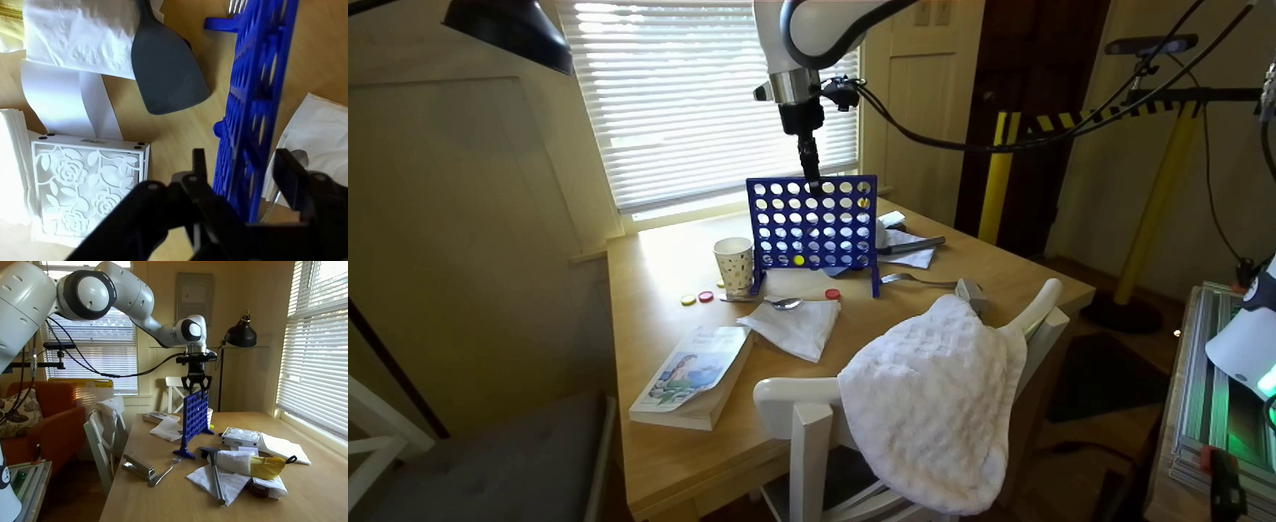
What distance separates the spatula at x=169, y=68 from the camera? Measure in centimetres.
Answer:
35.0
Not the pixel distance, the real one: how far is the spatula at x=169, y=68 from the white napkin holder at x=71, y=172? Measure in centimetres.
Answer:
20.7
Tell me the distance between the camera and the spot at x=153, y=123. Measure in centimetres.
Answer:
40.3
in the picture how much farther away the spot at x=104, y=56 is than the spot at x=209, y=202
Measure in centimetres.
Answer:
25.3
How far is the white napkin holder at x=71, y=172 from me, looking through this camera? Measure in centimetres.
Answer:
39.9
Please tell me the depth of the spot at x=84, y=72 as seen from the camera. Measure in centimetres.
Answer:
36.8
How far off is the spot at x=32, y=142 from whoever took this picture? Measure in centimetres.
Answer:
38.7
